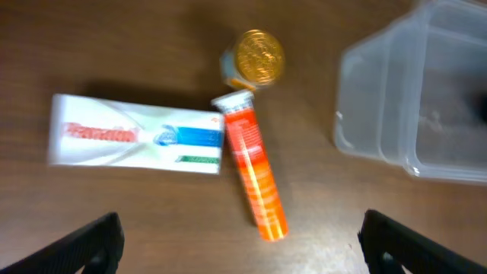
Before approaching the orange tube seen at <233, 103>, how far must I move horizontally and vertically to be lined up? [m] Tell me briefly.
About 0.007 m left and 0.006 m up.
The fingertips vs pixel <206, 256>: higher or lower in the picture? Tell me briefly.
In the picture, the fingertips appear higher than pixel <206, 256>.
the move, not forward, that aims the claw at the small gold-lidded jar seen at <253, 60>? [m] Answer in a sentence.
It needs 0.008 m right and 0.042 m up.
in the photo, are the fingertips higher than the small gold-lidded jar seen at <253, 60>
No.
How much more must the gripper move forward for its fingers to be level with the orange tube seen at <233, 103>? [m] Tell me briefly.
Close to 0.128 m.
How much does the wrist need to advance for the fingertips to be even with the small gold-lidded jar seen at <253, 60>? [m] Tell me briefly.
Estimated 0.129 m.
